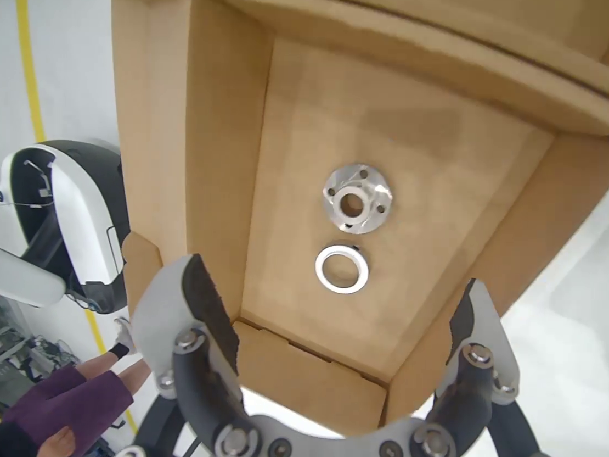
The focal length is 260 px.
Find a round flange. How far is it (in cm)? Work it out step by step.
Pixel: (357, 197)
Edges: (341, 167), (373, 229)
Span in the image = √((373 − 341)² + (229 − 167)²) = 70 px
Real span ≈ 5.5 cm
Distance from the camera = focal length × real span / span in the image = 260 × 5.5 / 70 = 20.4 cm
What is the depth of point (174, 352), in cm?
7.5
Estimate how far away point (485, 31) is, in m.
0.100
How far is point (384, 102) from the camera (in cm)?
17.7
